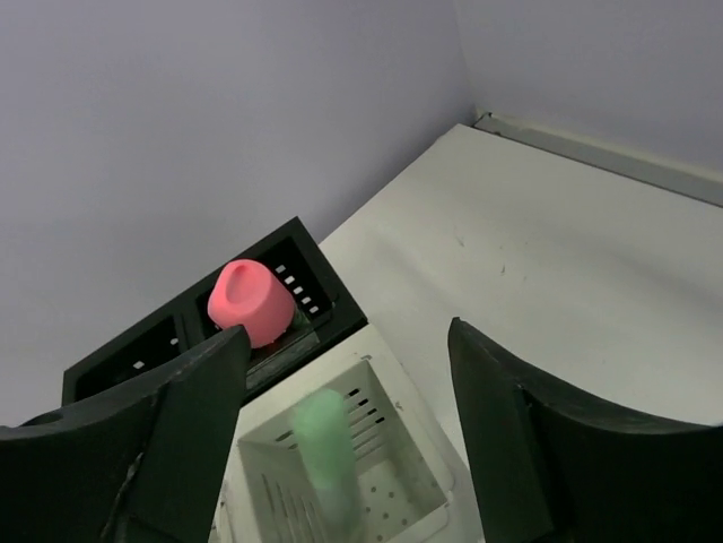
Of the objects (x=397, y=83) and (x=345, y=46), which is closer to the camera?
(x=345, y=46)

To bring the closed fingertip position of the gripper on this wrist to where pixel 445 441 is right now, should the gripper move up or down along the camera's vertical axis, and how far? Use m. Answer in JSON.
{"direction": "down", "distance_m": 0.046}

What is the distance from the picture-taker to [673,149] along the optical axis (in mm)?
386

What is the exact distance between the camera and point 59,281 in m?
0.365

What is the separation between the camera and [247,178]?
0.416 meters

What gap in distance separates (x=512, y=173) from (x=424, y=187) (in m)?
0.090

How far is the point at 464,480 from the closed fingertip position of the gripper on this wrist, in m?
0.071

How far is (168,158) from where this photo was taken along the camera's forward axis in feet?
1.210

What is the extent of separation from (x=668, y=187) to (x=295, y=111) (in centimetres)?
33.4

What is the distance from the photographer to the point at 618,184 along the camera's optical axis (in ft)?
1.263

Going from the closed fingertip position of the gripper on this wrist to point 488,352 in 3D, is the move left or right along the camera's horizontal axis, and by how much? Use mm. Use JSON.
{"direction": "right", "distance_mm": 36}

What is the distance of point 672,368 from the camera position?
0.279 meters

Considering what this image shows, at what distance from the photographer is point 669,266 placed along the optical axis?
321mm

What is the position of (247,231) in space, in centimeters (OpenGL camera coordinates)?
(-11.4, 4.3, -44.2)

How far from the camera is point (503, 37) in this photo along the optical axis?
45.2cm

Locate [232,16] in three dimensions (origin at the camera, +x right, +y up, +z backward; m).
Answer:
(-0.103, 0.202, -0.346)

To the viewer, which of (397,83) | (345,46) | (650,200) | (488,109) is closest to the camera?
(650,200)

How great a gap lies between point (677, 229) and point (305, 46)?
33.8 cm

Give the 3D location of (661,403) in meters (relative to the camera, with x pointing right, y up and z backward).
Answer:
(0.182, -0.078, -0.269)

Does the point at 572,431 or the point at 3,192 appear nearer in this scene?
the point at 572,431

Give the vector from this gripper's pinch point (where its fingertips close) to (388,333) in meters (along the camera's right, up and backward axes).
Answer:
(0.026, -0.030, -0.227)

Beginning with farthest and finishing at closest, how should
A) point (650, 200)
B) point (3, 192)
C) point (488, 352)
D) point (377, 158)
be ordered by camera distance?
point (377, 158) > point (650, 200) > point (3, 192) > point (488, 352)

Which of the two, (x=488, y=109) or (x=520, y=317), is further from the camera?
(x=488, y=109)

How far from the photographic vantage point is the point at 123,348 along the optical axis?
0.935ft

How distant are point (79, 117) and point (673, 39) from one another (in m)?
0.442

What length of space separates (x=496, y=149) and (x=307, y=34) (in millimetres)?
221

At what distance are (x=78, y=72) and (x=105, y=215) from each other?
0.352 feet
